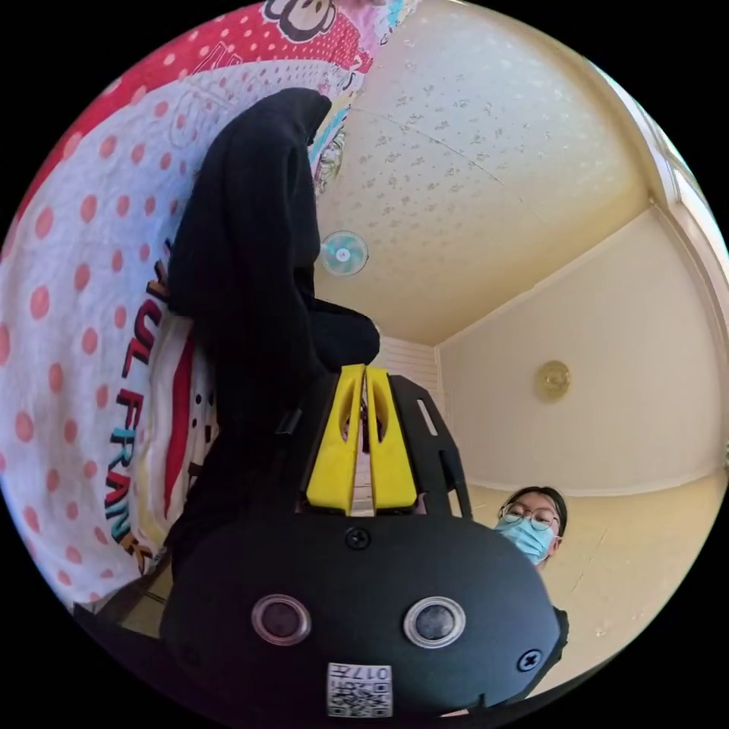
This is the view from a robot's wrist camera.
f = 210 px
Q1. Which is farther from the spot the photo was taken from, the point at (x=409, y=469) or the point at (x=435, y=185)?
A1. point at (x=435, y=185)

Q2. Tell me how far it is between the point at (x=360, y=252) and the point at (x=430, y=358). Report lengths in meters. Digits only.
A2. 2.11

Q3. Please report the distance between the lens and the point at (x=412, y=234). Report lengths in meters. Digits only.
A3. 1.40

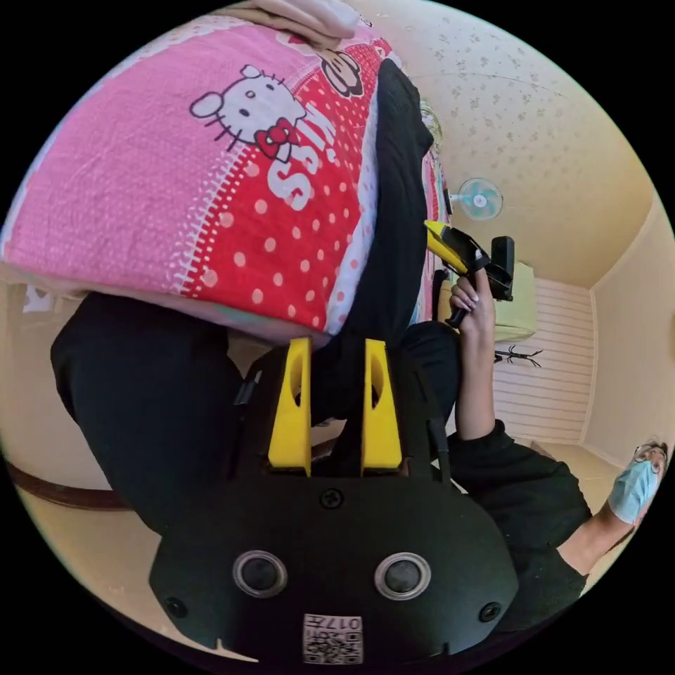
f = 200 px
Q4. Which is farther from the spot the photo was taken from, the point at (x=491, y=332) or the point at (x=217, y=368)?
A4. point at (x=491, y=332)

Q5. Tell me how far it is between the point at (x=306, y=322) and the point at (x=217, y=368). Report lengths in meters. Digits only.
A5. 0.07

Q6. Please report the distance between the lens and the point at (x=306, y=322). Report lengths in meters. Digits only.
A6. 0.14

